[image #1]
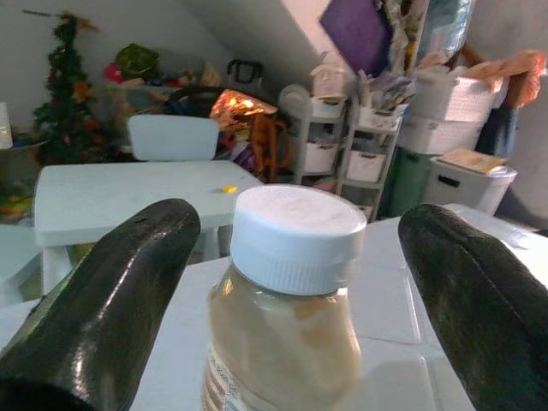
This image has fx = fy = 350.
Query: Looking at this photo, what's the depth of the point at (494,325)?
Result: Approx. 0.06 m
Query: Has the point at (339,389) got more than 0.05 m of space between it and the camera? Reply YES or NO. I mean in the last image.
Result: YES
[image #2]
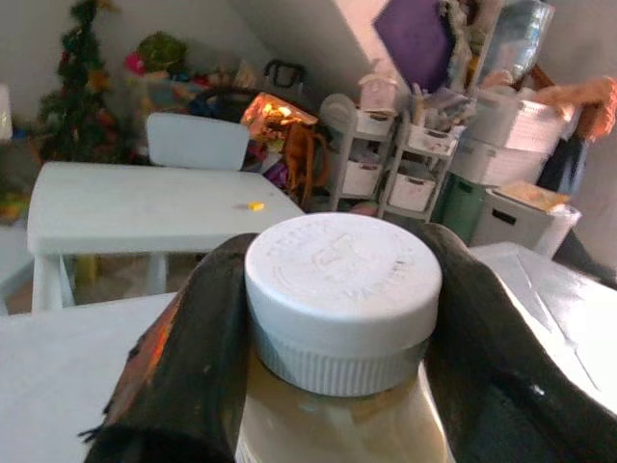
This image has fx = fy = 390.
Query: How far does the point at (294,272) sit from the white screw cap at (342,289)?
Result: Approx. 0.01 m
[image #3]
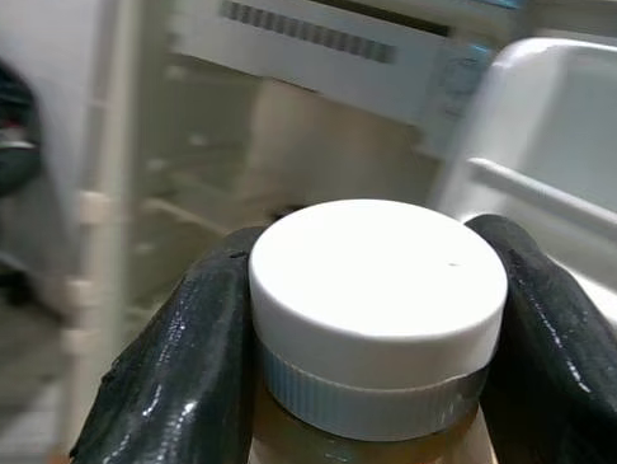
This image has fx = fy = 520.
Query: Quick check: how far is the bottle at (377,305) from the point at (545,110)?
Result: Approx. 0.30 m
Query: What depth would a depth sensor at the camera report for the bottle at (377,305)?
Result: Approx. 0.06 m
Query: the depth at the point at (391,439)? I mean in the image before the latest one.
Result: Approx. 0.08 m
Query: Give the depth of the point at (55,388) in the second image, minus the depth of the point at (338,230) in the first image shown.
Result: 0.11 m
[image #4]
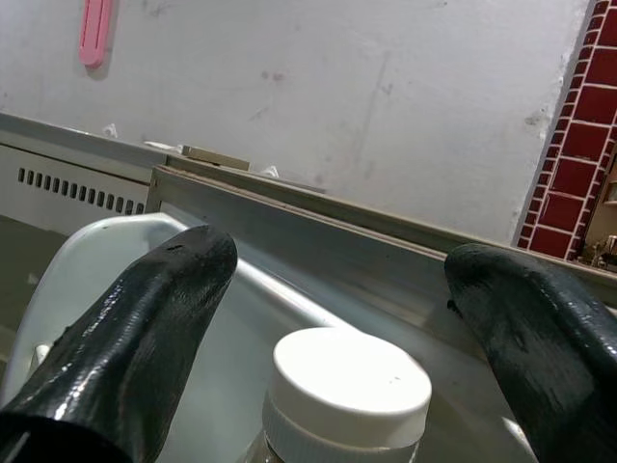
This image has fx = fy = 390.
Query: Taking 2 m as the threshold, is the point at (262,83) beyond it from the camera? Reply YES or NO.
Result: NO
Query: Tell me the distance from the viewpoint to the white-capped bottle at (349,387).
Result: Approx. 0.08 m
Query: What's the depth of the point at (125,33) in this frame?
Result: Approx. 0.96 m
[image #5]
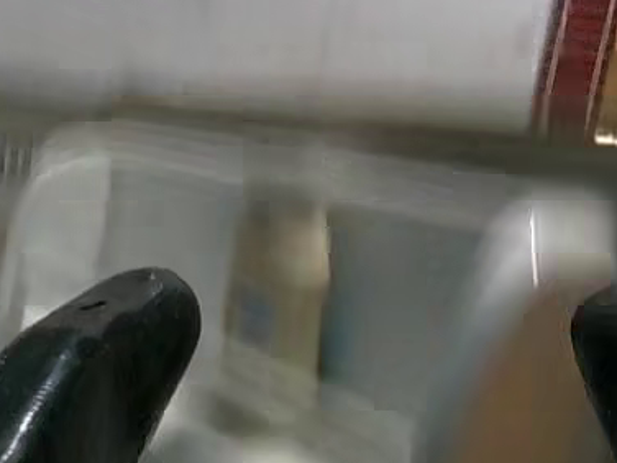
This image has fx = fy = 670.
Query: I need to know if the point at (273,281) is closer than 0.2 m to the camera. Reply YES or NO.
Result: NO
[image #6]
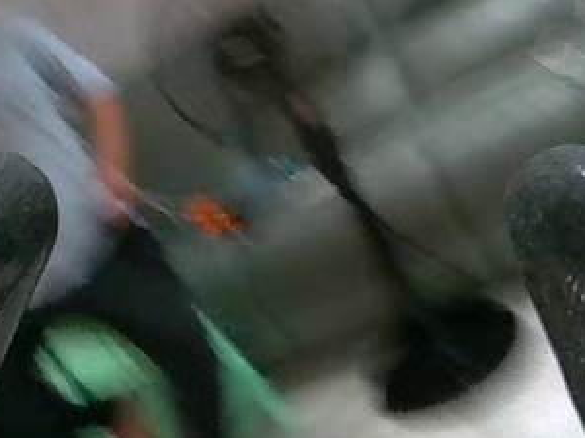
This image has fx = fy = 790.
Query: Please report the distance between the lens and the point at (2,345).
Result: Approx. 0.09 m
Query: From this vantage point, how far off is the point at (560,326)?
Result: Approx. 0.10 m
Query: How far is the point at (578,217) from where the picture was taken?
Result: Approx. 0.09 m
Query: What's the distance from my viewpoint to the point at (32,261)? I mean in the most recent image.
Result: Approx. 0.10 m
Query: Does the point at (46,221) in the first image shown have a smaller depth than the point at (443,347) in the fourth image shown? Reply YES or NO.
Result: NO
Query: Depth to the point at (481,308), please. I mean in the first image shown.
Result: Approx. 0.07 m
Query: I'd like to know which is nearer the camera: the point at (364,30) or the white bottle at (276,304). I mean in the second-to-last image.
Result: The white bottle at (276,304)
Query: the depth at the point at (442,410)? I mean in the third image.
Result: Approx. 0.07 m
